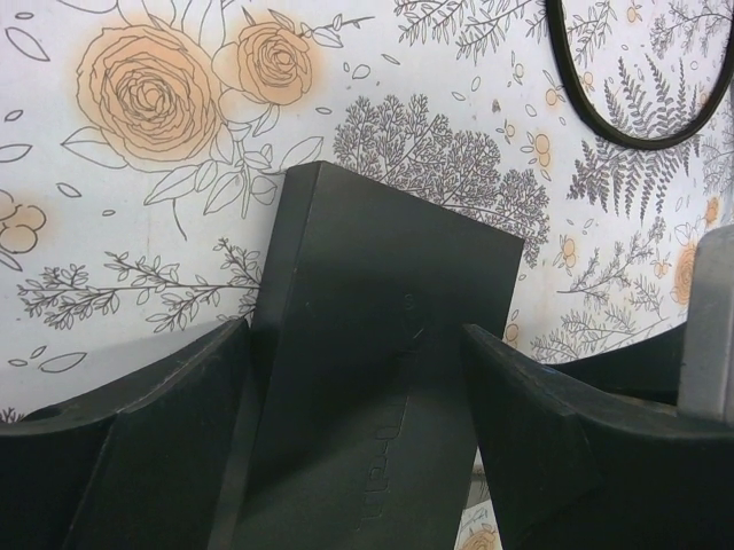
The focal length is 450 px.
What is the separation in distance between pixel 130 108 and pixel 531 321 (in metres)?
0.204

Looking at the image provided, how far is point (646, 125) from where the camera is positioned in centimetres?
27.5

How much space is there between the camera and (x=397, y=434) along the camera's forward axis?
16.0 centimetres

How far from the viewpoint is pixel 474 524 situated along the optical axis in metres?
0.231

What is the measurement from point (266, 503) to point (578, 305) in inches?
8.04

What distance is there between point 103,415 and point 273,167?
0.101 m

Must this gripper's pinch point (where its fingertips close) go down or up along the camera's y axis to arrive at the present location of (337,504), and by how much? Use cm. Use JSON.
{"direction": "down", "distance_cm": 5.8}

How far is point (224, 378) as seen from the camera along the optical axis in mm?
124

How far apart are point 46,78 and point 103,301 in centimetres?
6.1

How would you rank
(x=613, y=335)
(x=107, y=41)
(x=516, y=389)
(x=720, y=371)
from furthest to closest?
(x=613, y=335), (x=107, y=41), (x=516, y=389), (x=720, y=371)

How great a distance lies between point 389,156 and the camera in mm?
177

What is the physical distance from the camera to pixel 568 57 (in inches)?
8.65

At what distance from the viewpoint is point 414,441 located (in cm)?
16.4

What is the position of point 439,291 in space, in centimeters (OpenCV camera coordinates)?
(3.0, 0.4, 16.3)

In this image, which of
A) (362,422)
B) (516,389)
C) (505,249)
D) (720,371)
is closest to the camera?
(720,371)

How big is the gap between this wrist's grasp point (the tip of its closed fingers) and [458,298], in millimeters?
44

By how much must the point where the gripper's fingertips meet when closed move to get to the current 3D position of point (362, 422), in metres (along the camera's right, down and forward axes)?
(0.003, 0.030, 0.002)

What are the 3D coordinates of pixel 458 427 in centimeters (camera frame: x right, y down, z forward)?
(3.9, 5.8, 17.5)

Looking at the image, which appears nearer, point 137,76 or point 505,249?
point 137,76

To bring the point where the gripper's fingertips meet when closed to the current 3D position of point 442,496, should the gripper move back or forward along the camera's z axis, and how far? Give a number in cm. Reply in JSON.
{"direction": "forward", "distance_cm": 2.7}

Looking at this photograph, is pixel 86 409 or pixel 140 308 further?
pixel 140 308

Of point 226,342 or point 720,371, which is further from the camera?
point 226,342

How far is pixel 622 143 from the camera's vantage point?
10.14 inches

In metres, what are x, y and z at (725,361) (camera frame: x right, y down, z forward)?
(0.061, 0.014, 0.073)

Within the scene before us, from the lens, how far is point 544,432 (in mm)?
84

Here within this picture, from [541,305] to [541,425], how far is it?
16.7 centimetres

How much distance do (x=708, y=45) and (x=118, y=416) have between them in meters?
0.406
